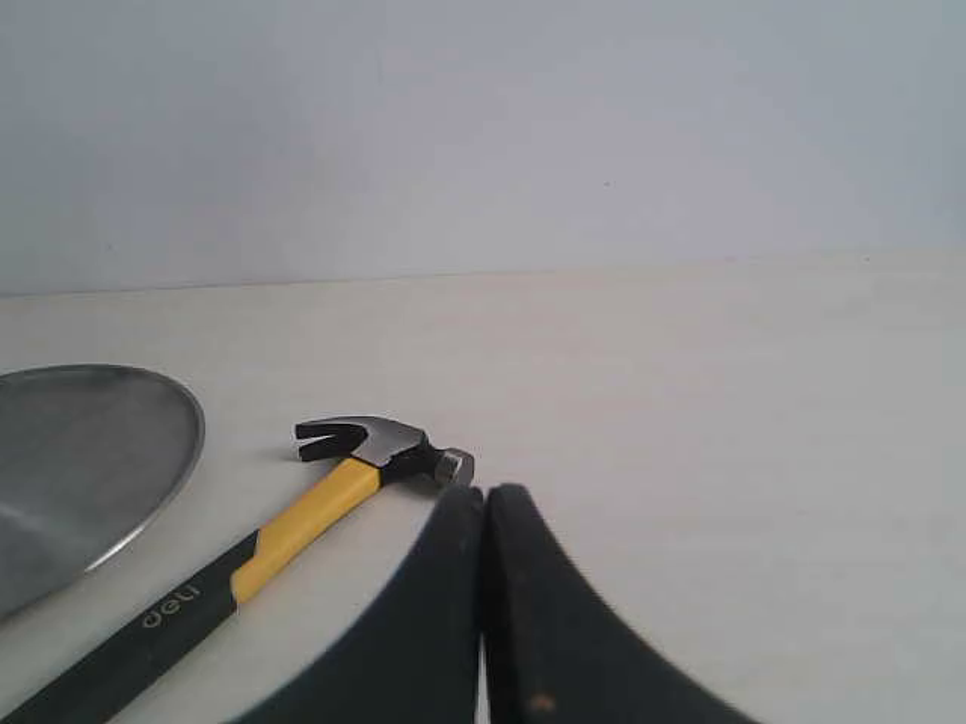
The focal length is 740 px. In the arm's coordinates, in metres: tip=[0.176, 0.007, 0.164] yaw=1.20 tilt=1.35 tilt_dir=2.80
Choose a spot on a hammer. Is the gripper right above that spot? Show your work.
Hammer: pixel (289, 531)
Going straight down, the gripper lands: below the picture
Error right in the picture ≈ -0.111 m
Error up in the picture ≈ 0.179 m
Picture right, in the arm's axes = (cos(yaw), sin(yaw)) = (cos(1.20), sin(1.20)) = (0.362, 0.932)
Picture up, in the arm's axes = (-sin(yaw), cos(yaw)) = (-0.932, 0.362)
Move = error right · picture right + error up · picture up = -0.111 · (0.362, 0.932) + 0.179 · (-0.932, 0.362) = (-0.207, -0.039) m
New position = tip + move = (0.176, 0.007) + (-0.207, -0.039) = (-0.031, -0.032) m
Distance to move = √((-0.207)² + (-0.039)²) = 0.211 m
Lined up (within 0.02 m)? 0.211 ≥ 0.02, so no
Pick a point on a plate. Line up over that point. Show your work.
Plate: pixel (91, 454)
Going straight down, the gripper lands: below the picture
Error right in the picture ≈ -0.259 m
Error up in the picture ≈ 0.268 m
Picture right, in the arm's axes = (cos(yaw), sin(yaw)) = (cos(1.20), sin(1.20)) = (0.362, 0.932)
Picture up, in the arm's axes = (-sin(yaw), cos(yaw)) = (-0.932, 0.362)
Move = error right · picture right + error up · picture up = -0.259 · (0.362, 0.932) + 0.268 · (-0.932, 0.362) = (-0.344, -0.144) m
New position = tip + move = (0.176, 0.007) + (-0.344, -0.144) = (-0.168, -0.137) m
Distance to move = √((-0.344)² + (-0.144)²) = 0.373 m
Lined up before the move (within 0.02 m)? 0.373 ≥ 0.02, so no
